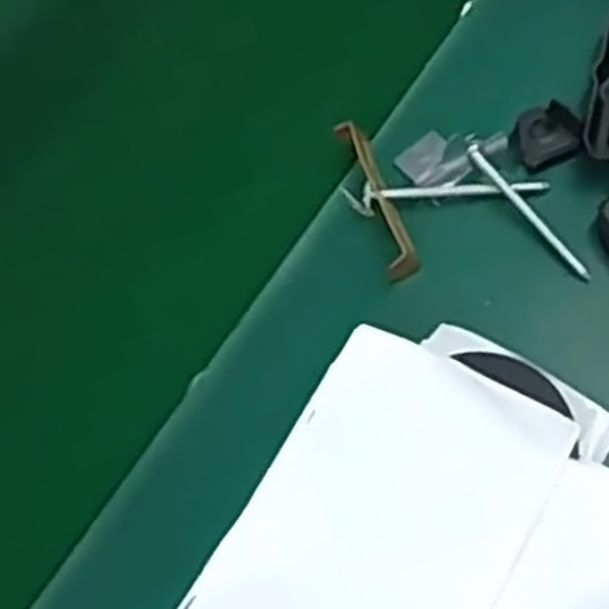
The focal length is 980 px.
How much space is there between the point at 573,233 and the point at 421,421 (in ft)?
0.529

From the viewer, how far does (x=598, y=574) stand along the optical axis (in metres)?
0.407

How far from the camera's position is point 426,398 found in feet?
1.433

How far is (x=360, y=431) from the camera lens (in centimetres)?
43.5

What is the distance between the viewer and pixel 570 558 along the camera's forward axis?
0.411m

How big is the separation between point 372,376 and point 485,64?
0.229 m

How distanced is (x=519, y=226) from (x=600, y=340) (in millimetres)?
78

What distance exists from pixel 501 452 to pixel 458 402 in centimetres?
2.9

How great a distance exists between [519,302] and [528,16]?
18.3cm

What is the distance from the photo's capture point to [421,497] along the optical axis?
0.427m

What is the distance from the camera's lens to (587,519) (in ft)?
1.366

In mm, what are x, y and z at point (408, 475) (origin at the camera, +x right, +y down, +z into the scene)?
(47, 75, 429)

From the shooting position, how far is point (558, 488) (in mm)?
422

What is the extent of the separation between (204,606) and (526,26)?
377mm

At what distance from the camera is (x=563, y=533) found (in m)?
0.416

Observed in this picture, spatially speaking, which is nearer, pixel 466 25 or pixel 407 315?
pixel 407 315

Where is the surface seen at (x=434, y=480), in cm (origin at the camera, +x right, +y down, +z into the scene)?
(5.8, 7.7, 42.8)

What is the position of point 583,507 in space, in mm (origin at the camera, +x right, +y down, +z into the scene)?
(122, 88, 418)

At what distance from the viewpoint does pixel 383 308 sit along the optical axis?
1.756 feet
